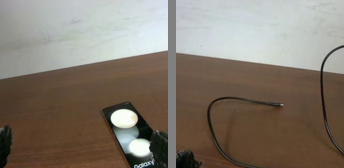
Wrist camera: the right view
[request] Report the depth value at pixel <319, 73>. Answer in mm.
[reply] 584 millimetres.
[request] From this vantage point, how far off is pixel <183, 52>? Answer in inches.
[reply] 27.6 inches.
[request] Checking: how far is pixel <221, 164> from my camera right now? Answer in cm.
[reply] 30.1 centimetres.
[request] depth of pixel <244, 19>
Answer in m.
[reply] 0.597 metres.
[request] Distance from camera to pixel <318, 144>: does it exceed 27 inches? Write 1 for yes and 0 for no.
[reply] 0
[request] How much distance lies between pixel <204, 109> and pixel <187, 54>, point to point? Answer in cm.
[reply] 32.9 centimetres.
